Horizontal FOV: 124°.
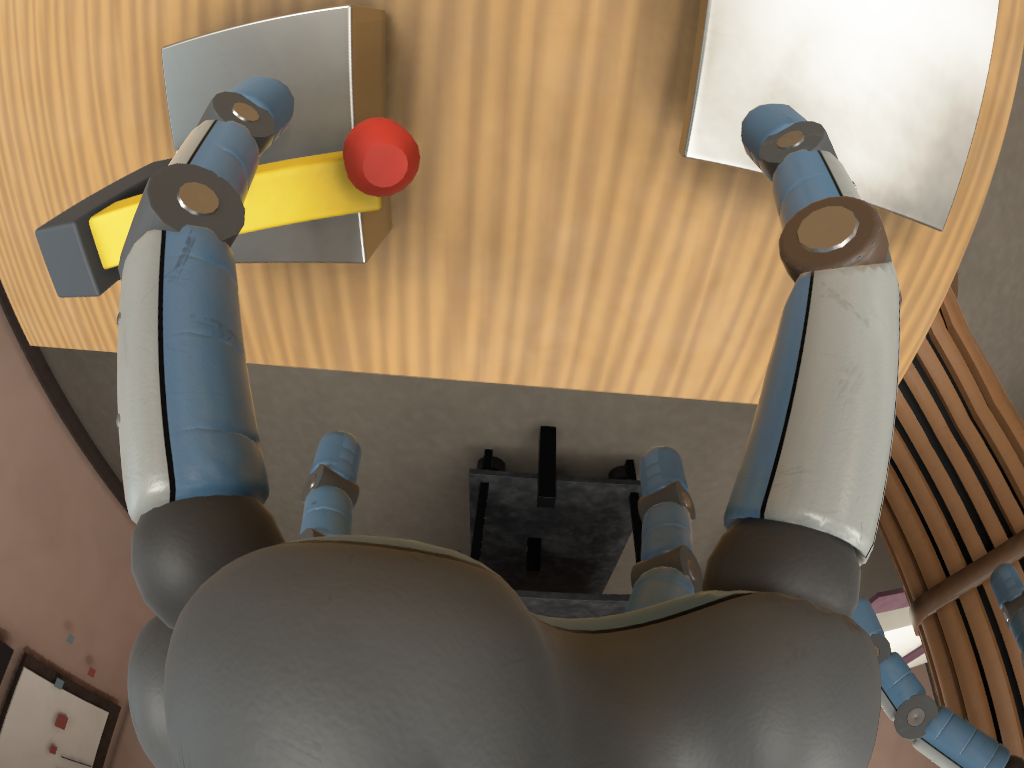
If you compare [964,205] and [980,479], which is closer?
[964,205]

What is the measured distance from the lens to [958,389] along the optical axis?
61.1cm

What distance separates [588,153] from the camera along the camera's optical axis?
0.763 ft

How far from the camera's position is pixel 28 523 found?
4.420ft

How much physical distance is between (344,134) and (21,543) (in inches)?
104.16

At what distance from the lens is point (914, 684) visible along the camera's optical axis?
4.94 inches

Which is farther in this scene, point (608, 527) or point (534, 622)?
point (608, 527)

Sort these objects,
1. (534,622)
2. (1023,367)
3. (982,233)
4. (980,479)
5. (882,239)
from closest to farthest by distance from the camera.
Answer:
(534,622)
(882,239)
(980,479)
(982,233)
(1023,367)

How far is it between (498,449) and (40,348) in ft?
7.20

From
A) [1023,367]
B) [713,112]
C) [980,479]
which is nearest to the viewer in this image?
[713,112]

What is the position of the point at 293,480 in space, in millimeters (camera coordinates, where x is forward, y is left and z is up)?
(1793, 904, -399)

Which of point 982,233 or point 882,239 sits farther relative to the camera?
point 982,233

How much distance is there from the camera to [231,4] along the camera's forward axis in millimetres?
173

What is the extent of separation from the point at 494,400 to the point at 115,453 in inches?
82.53

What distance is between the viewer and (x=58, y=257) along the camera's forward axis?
0.13 meters

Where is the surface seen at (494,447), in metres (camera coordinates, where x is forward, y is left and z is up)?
(1.566, 0.058, -0.211)

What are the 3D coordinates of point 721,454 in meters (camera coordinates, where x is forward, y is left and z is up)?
(1.531, -0.729, -0.245)

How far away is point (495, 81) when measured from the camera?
0.21 metres

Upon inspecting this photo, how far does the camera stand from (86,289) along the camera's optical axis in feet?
0.46

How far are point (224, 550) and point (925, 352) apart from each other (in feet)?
3.38

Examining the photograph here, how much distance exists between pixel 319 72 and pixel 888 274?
218mm

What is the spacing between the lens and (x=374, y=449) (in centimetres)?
161.9
